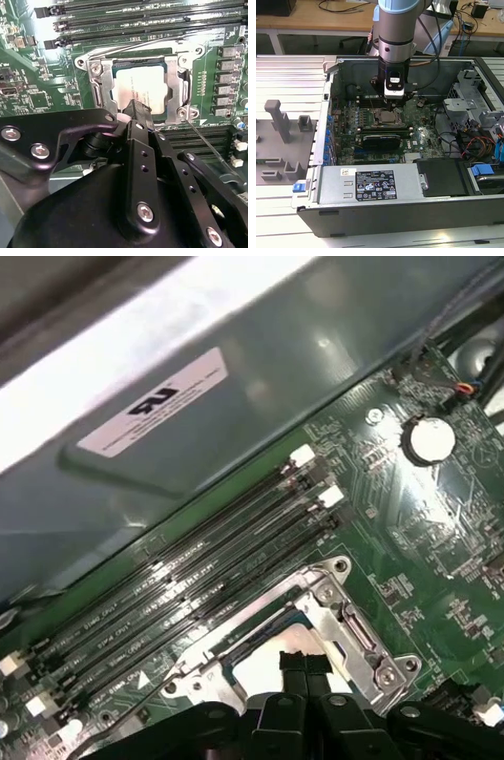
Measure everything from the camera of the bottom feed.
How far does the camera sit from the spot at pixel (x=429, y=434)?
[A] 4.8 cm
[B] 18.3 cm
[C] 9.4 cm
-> [B] 18.3 cm
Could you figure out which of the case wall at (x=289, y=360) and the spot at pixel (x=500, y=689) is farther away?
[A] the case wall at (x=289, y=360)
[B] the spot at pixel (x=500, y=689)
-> [B] the spot at pixel (x=500, y=689)
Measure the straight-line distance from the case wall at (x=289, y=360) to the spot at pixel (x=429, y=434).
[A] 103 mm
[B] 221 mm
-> [A] 103 mm
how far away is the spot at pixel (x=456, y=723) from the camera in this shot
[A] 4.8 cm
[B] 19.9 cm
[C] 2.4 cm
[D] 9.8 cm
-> [D] 9.8 cm
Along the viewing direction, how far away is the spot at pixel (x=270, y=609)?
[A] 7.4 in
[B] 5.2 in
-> [A] 7.4 in
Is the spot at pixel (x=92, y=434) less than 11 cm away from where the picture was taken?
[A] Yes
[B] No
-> [A] Yes
